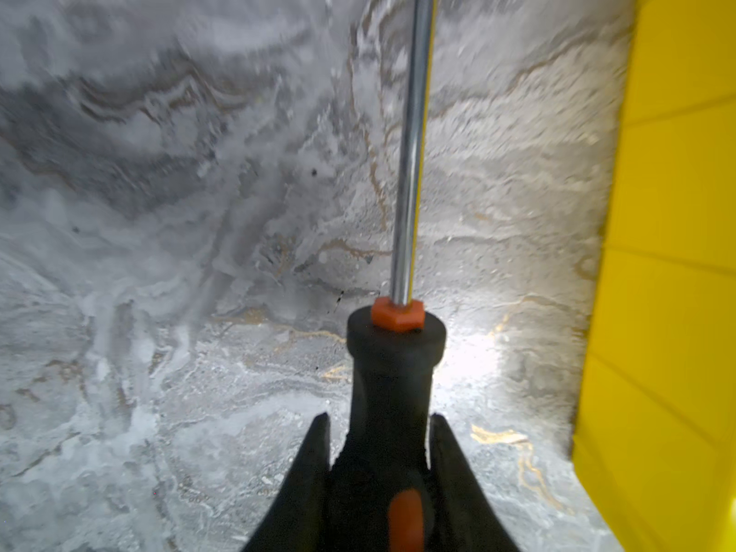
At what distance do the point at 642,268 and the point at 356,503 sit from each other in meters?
0.121

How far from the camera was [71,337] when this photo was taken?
0.162 metres

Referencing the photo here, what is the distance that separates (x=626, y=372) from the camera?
115 millimetres

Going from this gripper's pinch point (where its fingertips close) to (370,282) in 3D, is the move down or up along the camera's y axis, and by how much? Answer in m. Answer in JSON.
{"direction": "up", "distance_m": 0.045}

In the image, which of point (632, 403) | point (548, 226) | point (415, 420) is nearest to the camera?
point (415, 420)

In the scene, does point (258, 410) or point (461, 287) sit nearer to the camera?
point (461, 287)

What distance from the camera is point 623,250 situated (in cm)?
11.8

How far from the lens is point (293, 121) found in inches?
5.27

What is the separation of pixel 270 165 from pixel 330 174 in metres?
0.027

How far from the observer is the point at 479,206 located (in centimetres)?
13.4

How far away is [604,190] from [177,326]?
8.13 inches

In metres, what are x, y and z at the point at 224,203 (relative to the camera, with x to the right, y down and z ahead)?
(-0.064, -0.031, 0.143)

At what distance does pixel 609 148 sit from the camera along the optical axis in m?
0.125

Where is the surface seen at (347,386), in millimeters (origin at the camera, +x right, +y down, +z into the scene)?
(-10, 51, 157)

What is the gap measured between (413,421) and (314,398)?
0.326 feet

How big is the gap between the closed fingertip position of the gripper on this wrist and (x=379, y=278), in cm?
6.8

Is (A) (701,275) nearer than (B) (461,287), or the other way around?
(A) (701,275)

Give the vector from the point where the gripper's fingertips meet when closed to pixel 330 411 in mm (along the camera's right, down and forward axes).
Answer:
(-24, 16, 65)

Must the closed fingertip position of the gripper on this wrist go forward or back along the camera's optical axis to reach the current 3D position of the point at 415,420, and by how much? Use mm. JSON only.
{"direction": "back", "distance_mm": 24}

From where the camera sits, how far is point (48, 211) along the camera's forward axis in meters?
0.150

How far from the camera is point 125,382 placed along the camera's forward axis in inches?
6.49

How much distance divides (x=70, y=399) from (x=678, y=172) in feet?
0.912

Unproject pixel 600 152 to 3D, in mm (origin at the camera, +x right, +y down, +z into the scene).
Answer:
(101, -50, 125)

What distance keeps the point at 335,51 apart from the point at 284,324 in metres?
0.115

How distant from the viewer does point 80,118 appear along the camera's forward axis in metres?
0.140

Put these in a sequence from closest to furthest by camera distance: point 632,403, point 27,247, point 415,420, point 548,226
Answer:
point 415,420, point 632,403, point 548,226, point 27,247
